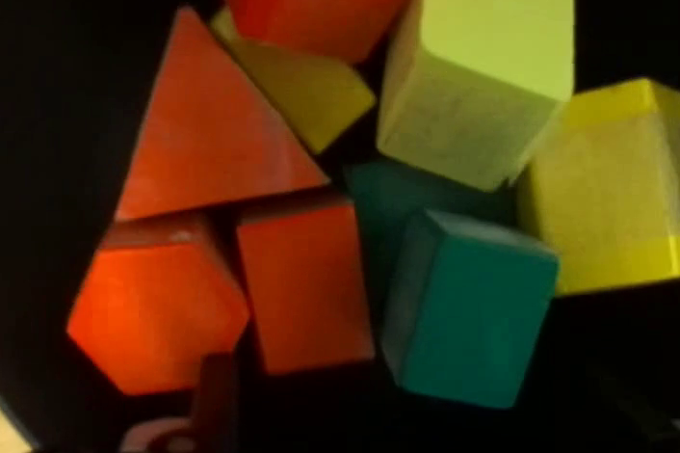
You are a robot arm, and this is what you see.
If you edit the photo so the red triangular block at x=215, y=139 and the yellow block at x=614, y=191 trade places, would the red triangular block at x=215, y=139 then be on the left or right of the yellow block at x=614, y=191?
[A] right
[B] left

A

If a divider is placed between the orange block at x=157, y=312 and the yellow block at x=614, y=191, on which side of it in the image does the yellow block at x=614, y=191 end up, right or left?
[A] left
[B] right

B

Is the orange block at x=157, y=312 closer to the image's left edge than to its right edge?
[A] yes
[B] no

A

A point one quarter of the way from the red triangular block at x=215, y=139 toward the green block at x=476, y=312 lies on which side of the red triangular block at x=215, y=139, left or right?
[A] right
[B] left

A

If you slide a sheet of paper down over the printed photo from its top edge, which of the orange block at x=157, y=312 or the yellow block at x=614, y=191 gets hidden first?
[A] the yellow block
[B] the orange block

A

